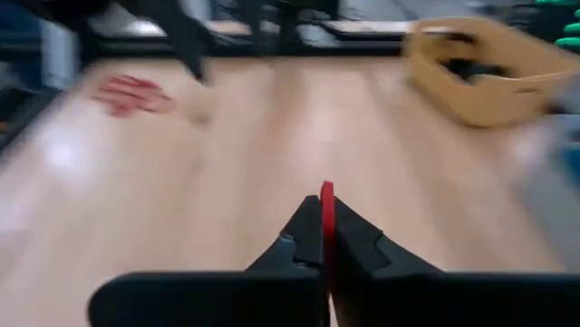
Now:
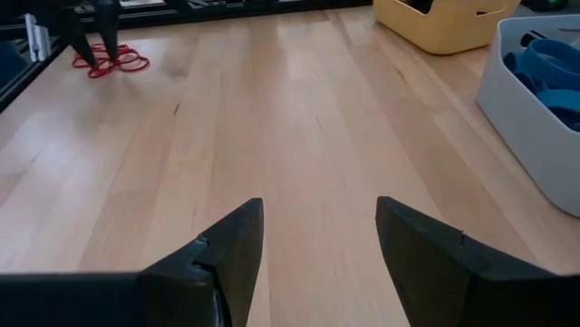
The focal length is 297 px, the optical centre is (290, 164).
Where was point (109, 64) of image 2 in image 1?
[131, 99]
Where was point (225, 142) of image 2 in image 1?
[248, 212]
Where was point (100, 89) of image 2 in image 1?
[119, 129]
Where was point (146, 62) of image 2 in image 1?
[169, 102]
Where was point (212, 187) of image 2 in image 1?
hidden
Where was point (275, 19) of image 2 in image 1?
[301, 63]
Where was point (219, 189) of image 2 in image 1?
hidden
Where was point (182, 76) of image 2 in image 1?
[204, 123]
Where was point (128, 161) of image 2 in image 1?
[144, 226]
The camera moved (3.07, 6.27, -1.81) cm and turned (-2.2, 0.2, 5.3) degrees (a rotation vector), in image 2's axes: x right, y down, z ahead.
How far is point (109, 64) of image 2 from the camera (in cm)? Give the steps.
In image 1: (131, 99)
Lens distortion: small
Without the rotation = (131, 99) rotated by (2.2, -0.2, -5.3) degrees = (122, 102)
Disparity in y = 102 - 64 = 38 px
Pixels from centre = 102 - 164 = -62 px
Depth = (focal length * move down - pixels from centre * move ahead) / disparity = (297 * 6.27 - (-62) * (-1.81)) / 38 = (1862.19 - 112.22) / 38 = 1749.97 / 38 = 46.1 cm
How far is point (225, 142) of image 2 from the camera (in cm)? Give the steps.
In image 1: (248, 212)
Lens distortion: small
Without the rotation = (248, 212) rotated by (2.2, -0.2, -5.3) degrees = (251, 204)
Disparity in y = 204 - 142 = 62 px
Pixels from centre = 204 - 164 = 40 px
Depth = (focal length * move down - pixels from centre * move ahead) / disparity = (297 * 6.27 - 40 * (-1.81)) / 62 = (1862.19 - (-72.4)) / 62 = 1934.59 / 62 = 31.2 cm
